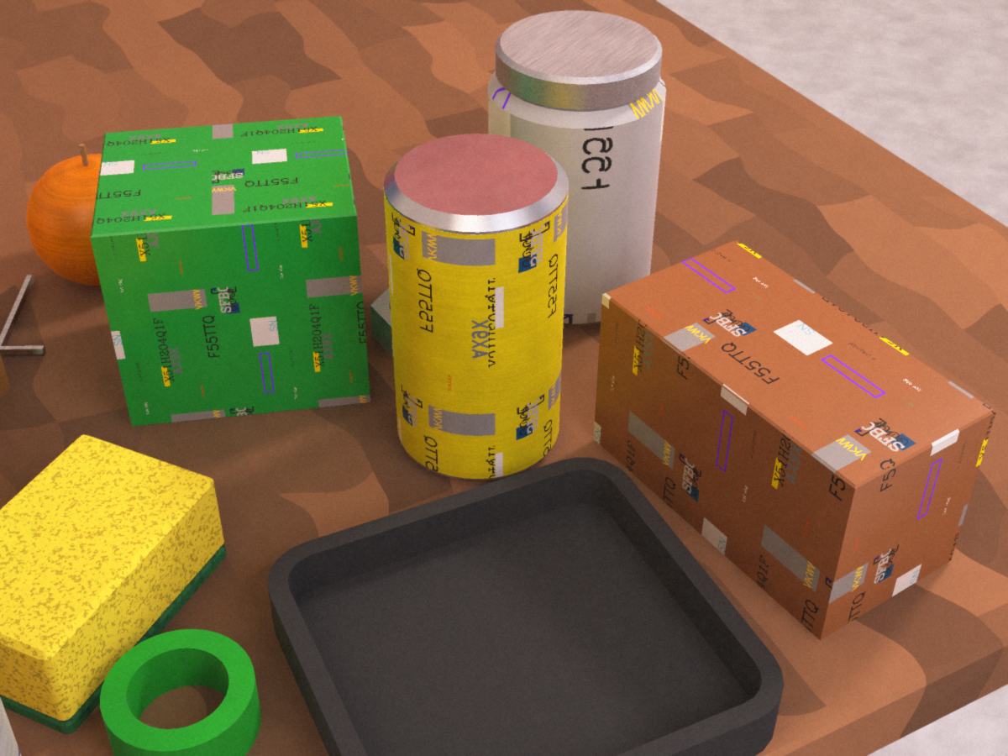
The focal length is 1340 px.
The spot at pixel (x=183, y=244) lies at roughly 503 mm from the camera.
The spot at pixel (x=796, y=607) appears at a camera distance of 469 mm.
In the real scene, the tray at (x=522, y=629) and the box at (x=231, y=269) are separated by 177 mm, point to point.
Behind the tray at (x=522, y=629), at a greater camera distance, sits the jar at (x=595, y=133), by 77 mm.
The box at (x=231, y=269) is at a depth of 513 mm.
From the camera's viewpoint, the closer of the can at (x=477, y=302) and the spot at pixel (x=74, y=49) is the can at (x=477, y=302).
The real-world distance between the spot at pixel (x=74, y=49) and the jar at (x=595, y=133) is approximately 436 mm.
